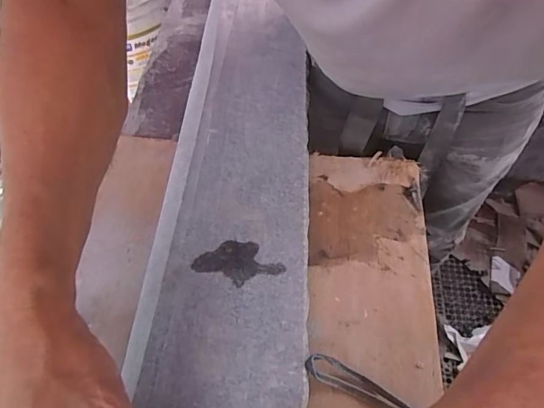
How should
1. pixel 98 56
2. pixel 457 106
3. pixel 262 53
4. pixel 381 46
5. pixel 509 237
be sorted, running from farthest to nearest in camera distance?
1. pixel 509 237
2. pixel 262 53
3. pixel 457 106
4. pixel 98 56
5. pixel 381 46

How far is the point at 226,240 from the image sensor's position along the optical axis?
15.51 inches

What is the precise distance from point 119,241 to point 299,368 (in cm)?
20.9

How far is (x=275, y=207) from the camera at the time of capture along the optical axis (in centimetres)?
41.6

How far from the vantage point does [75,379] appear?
0.779 feet

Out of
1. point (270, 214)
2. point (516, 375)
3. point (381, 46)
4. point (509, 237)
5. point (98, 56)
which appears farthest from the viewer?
point (509, 237)

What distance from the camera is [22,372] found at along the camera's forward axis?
23.1 centimetres

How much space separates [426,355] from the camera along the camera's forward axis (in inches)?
13.67

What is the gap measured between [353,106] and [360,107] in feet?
0.034

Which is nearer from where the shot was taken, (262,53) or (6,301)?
(6,301)

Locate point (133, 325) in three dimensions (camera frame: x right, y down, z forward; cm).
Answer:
(-11.6, 10.2, 36.2)

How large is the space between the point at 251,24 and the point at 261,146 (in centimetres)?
23.2

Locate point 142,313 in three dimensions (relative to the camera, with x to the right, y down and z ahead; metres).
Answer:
(-0.110, 0.093, 0.364)

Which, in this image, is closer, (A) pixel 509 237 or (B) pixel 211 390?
(B) pixel 211 390

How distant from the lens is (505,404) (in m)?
0.176

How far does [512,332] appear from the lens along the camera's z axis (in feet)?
0.639

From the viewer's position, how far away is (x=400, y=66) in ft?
1.007

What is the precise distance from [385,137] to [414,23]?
0.339m

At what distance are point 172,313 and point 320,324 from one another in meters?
0.124

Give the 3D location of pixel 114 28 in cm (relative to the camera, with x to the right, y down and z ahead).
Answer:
(-11.9, -13.2, 33.0)

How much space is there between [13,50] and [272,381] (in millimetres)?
293

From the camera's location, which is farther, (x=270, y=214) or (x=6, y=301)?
(x=270, y=214)

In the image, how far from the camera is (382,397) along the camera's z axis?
0.329 meters
